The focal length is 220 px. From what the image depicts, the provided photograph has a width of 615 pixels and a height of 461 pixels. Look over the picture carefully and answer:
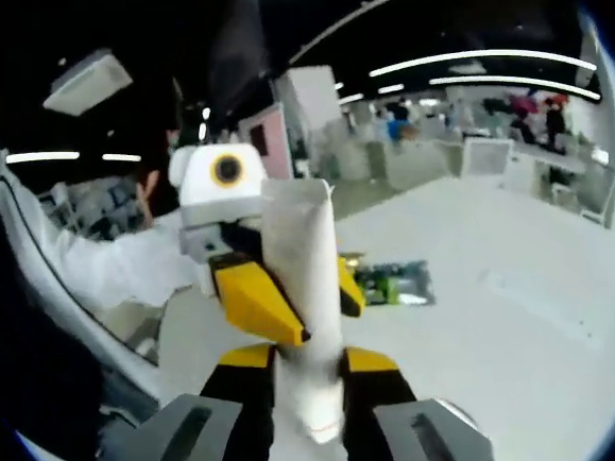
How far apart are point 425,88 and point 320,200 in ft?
16.158

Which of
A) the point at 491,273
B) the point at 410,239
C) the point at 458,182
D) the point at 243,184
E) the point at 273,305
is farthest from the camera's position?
the point at 458,182

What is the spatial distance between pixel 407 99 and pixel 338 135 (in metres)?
1.767

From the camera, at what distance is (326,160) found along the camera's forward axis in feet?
13.620

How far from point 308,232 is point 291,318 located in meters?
0.032

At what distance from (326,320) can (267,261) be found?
1.46 inches

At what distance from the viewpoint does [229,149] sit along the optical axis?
16.5 centimetres

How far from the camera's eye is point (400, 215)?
2.067 ft

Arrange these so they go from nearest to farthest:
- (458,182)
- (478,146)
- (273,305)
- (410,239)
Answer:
(273,305) → (410,239) → (458,182) → (478,146)

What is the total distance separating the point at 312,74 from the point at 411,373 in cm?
485.1

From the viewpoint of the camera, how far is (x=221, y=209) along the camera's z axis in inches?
6.59

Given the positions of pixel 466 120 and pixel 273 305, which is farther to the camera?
pixel 466 120

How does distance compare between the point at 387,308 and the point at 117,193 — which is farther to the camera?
the point at 117,193

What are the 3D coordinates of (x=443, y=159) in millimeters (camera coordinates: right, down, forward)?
(1540, -824, 2147)

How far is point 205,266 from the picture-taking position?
0.367 ft

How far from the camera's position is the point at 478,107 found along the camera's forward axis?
280.8 cm

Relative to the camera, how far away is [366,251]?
50.2 cm

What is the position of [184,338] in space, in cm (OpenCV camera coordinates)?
(-23.8, 20.5, 35.1)

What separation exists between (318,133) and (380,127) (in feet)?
5.214

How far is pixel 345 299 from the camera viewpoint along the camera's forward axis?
0.300ft

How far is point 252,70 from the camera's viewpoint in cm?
42.5

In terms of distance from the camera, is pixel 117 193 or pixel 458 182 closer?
pixel 458 182

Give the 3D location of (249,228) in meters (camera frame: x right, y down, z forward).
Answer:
(-0.046, -0.001, 0.173)
